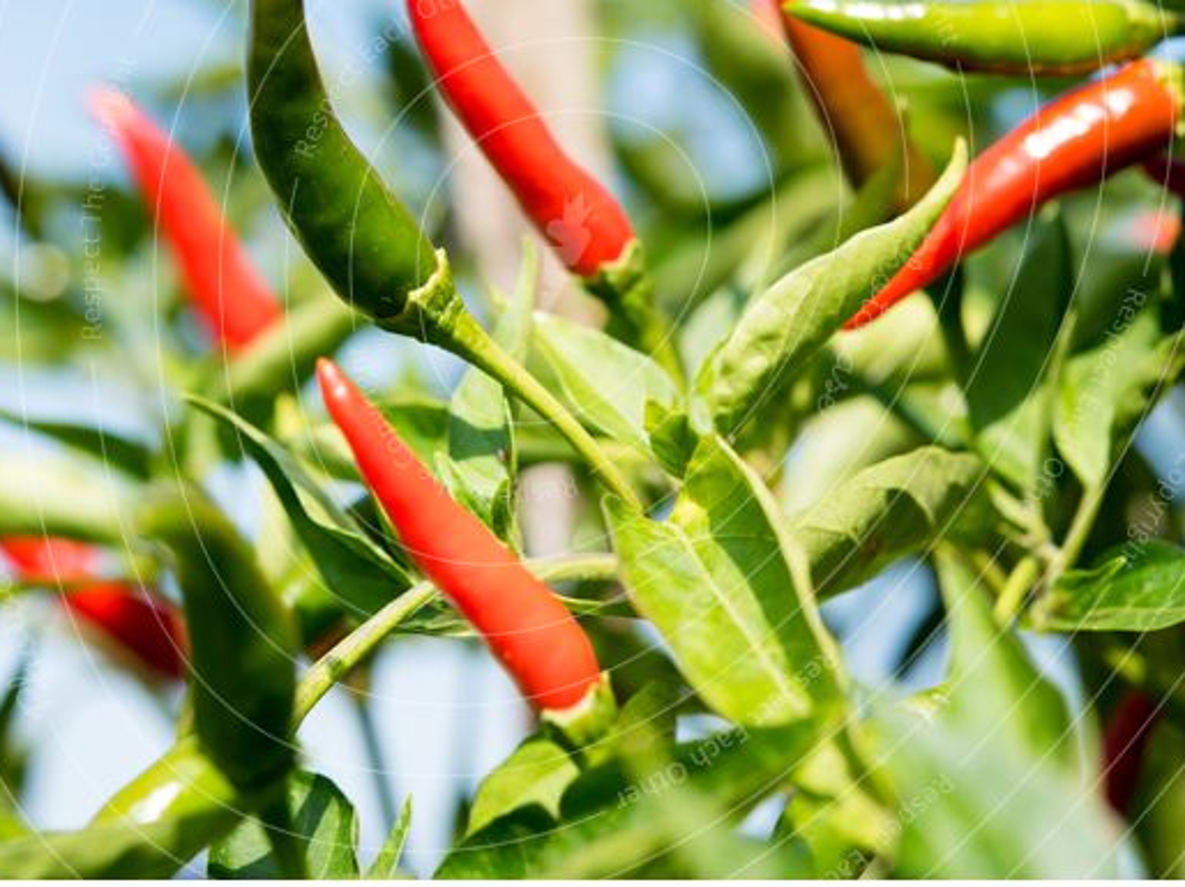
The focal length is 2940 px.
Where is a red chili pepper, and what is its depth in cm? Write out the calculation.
Position in the image: (466, 558)
Edges: (319, 365), (582, 701)
Size in the image = sqrt((582 - 319)^2 + (701 - 365)^2) = 427 px
Physical size: about 5.8 cm
Distance from the camera = focal length * physical size / size in the image = 2940 * 5.8 / 427 = 39.9 cm
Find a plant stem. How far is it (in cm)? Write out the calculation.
Position in the image: (1075, 533)
Edges: (1047, 586), (1103, 478)
Size in the image = sqrt((1103 - 1047)^2 + (586 - 478)^2) = 122 px
Physical size: about 1.8 cm
Distance from the camera = focal length * physical size / size in the image = 2940 * 1.8 / 122 = 43.4 cm
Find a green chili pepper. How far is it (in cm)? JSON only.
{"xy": [323, 146], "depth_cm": 37.5}
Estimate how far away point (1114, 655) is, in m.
0.455
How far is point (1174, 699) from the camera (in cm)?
45.9
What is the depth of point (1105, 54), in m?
0.439
